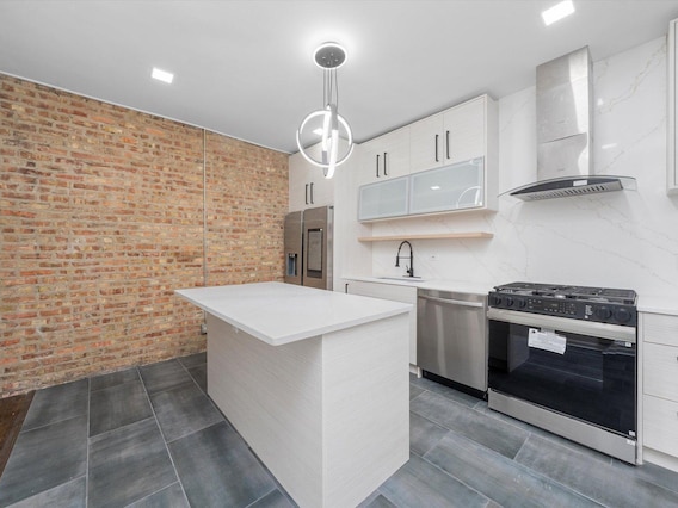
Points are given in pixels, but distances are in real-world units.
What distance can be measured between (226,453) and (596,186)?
9.85 feet

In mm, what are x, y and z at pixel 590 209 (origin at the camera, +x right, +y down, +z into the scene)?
(1951, -348, 2354)

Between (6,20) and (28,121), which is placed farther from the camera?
(28,121)

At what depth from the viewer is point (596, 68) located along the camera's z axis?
2338mm

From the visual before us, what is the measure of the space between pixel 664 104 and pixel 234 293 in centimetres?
328

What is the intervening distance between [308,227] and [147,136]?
2.00 m

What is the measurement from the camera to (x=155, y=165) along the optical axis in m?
3.18

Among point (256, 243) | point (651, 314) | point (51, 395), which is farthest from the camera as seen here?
point (256, 243)

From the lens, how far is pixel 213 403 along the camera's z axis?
2.38m

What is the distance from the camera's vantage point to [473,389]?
250 centimetres

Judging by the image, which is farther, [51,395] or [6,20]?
[51,395]

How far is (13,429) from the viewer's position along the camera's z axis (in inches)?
78.8

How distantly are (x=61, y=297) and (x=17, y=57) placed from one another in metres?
1.93

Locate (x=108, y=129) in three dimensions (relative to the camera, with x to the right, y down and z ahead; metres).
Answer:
(-2.27, -1.22, 2.88)

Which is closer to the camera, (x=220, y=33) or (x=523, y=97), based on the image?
(x=220, y=33)

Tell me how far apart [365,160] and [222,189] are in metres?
1.84

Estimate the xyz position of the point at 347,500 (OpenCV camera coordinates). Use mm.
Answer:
(39, 1170, 1414)

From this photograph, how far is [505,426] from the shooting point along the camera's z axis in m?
2.11

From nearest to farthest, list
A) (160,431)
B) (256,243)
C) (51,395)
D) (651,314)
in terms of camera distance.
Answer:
1. (651,314)
2. (160,431)
3. (51,395)
4. (256,243)

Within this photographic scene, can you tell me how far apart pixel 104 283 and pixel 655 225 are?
457 cm

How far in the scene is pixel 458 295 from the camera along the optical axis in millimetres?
2515

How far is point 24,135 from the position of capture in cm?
248

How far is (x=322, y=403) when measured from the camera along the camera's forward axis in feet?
4.26
